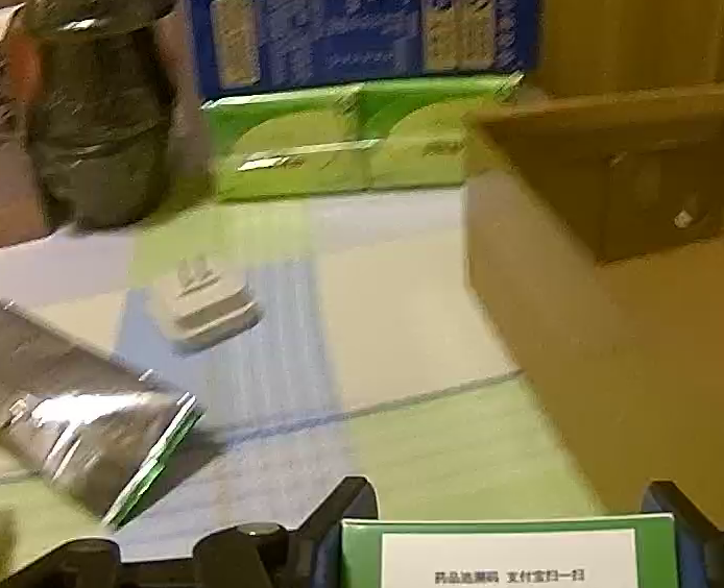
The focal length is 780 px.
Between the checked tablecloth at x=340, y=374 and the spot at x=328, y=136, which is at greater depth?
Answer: spot at x=328, y=136
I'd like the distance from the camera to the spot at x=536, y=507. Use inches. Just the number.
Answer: 14.5
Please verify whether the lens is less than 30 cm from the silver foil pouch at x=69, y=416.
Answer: no
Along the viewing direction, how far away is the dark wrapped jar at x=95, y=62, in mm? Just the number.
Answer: 561
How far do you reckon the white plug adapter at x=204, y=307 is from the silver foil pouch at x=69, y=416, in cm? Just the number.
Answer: 12.4
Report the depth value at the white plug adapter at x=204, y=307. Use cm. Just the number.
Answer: 49.1
